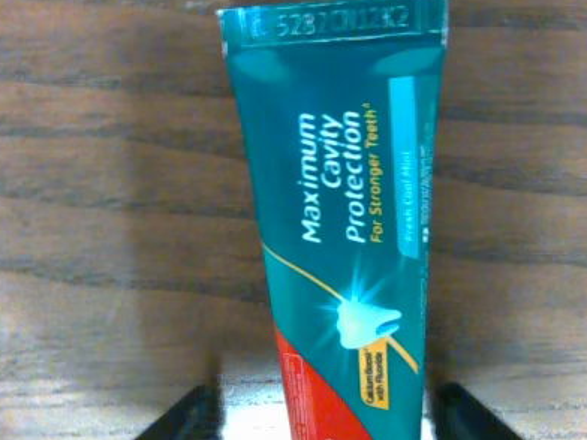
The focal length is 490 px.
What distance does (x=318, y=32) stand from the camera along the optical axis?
71mm

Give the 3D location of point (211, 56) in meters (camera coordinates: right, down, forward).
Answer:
(-0.013, -0.027, 0.081)

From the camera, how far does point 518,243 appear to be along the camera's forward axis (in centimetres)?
8.6

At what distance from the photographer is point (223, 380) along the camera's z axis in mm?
94

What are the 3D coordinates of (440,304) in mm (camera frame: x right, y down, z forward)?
(28, 16, 89)

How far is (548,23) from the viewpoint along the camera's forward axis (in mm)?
78

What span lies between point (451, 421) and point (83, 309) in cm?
7.0

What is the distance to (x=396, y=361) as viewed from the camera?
74mm

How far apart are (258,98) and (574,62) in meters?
0.053

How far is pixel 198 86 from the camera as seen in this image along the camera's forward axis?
0.271ft

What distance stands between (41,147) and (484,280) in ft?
0.269

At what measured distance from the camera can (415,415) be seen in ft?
0.255

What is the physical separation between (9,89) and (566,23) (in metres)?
0.093

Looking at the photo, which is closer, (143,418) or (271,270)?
(271,270)

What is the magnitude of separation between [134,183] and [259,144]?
0.027 metres

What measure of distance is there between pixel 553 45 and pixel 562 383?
0.063 m

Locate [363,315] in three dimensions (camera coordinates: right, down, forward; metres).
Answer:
(0.011, 0.014, 0.073)

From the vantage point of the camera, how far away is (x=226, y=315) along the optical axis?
9.1 centimetres

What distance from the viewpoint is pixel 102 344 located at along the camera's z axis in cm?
9.4
